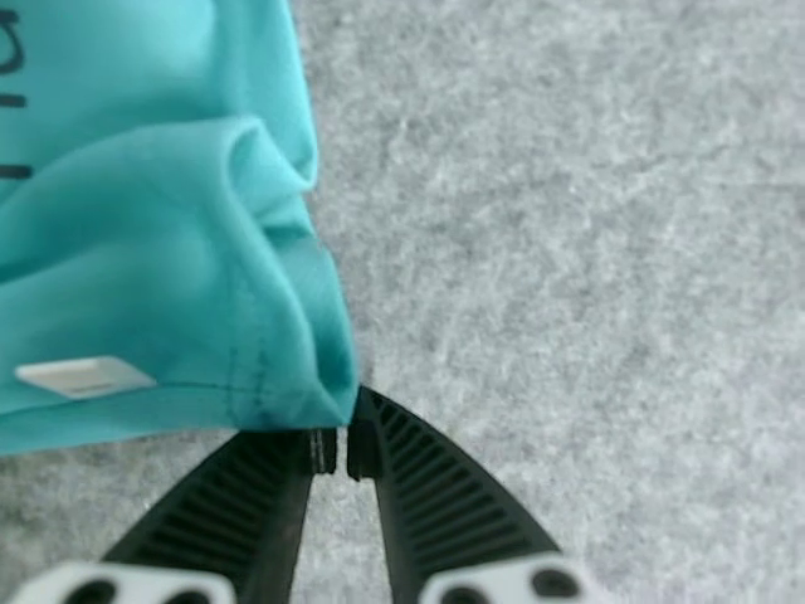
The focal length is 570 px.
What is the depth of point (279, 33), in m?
0.120
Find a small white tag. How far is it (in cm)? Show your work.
Position in the image: (82, 375)
Opposite edges: (30, 384), (143, 371)
Apparent span = sqrt((143 - 30)^2 + (384 - 371)^2) = 114 px
Real span: about 2.5 cm
Distance from the camera = focal length * real span / apparent span = 570 * 2.5 / 114 = 12.5 cm
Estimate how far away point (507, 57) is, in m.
0.125
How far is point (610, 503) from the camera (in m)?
0.140
